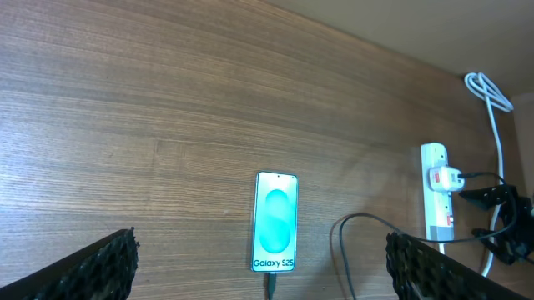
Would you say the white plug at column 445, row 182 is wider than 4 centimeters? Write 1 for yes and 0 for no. 1
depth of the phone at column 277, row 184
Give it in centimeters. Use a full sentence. From the lens, the phone at column 277, row 184 is about 42.1 centimeters away.
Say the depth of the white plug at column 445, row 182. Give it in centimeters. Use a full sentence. The camera sees the white plug at column 445, row 182 at a depth of 52.2 centimeters.
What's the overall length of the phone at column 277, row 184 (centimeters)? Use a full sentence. In the real world, the longest dimension of the phone at column 277, row 184 is about 14.4 centimeters.
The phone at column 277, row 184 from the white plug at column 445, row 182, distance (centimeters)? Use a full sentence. A string stretched from the phone at column 277, row 184 to the white plug at column 445, row 182 would measure 34.7 centimeters.
